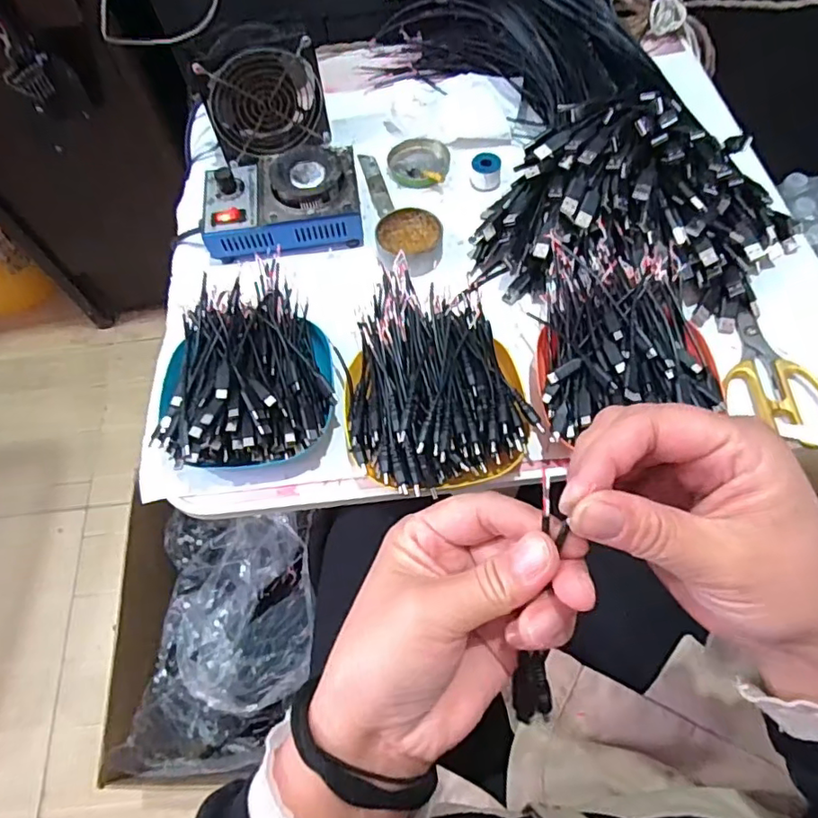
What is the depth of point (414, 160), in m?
0.61
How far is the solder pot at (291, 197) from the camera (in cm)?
56.0
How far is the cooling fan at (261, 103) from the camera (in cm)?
58.6
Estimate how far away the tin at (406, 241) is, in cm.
55.4
